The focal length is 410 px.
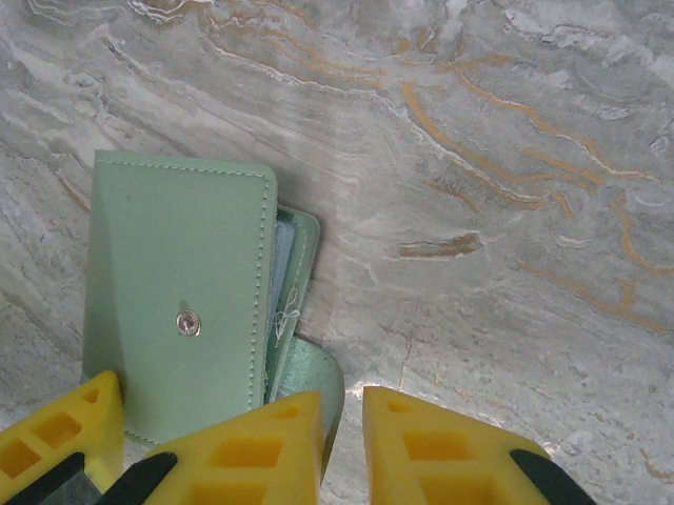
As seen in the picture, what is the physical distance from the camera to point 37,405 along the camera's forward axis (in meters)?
0.178

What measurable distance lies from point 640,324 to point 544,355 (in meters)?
0.026

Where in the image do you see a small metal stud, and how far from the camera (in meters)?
[189,323], 0.128 meters

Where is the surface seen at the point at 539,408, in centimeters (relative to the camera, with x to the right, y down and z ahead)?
(6.1, 4.7, 12.3)

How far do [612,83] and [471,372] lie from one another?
3.55 inches

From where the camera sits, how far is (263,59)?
0.434 feet

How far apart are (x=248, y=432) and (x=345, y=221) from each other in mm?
75

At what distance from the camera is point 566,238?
0.116 metres

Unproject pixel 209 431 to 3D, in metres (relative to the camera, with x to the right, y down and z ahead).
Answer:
(-0.023, 0.032, 0.072)

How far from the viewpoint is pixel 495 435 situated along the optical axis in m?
0.068

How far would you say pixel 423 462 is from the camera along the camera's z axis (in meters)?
0.061

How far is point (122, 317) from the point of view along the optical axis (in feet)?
0.452

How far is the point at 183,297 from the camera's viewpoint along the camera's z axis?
0.128 m

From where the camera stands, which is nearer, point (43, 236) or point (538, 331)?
point (538, 331)

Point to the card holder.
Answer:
(179,305)

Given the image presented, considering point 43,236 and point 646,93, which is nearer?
point 646,93

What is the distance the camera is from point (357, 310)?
0.441 feet

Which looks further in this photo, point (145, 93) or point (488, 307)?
point (145, 93)

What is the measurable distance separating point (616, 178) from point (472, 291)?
49mm
